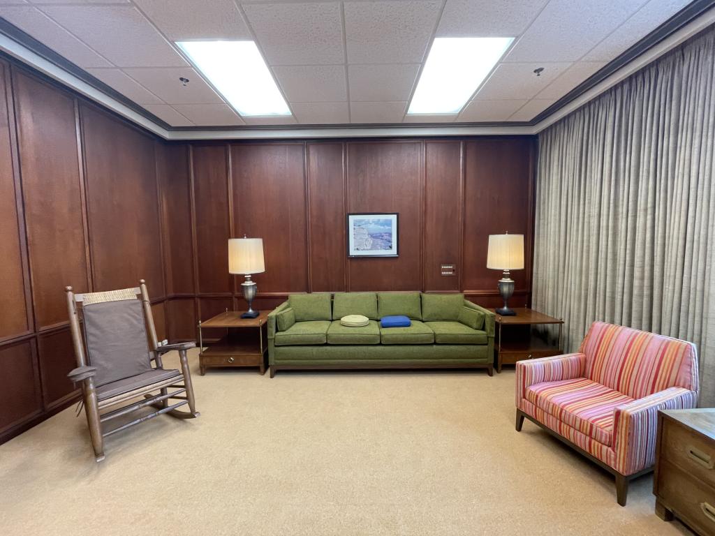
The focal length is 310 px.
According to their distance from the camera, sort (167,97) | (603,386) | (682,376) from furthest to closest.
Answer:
(167,97) → (603,386) → (682,376)

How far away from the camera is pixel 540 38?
227cm

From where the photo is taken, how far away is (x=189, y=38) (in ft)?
7.30

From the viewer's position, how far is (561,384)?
228 cm

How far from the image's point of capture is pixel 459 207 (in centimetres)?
414

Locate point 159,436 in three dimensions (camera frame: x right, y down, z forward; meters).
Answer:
(-1.50, 1.28, 2.33)

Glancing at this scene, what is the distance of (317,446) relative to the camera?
86.1 inches

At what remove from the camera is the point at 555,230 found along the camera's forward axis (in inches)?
145

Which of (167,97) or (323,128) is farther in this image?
(323,128)

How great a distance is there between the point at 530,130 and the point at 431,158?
1284 mm

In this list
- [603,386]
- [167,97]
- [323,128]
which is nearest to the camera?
[603,386]

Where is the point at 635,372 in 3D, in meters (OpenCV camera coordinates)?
(1.85, 0.70, 2.04)

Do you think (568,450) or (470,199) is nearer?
(568,450)

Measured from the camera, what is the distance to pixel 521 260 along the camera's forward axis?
3572mm

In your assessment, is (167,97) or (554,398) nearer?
(554,398)

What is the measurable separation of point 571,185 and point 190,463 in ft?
14.4

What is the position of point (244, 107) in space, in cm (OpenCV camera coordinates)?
(-127, -180, 345)

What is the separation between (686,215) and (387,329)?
2.68 m

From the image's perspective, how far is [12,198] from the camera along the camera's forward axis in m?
2.35

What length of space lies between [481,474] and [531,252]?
3.17 metres

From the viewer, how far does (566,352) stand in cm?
355

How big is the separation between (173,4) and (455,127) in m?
3.17

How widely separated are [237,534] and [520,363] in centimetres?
207
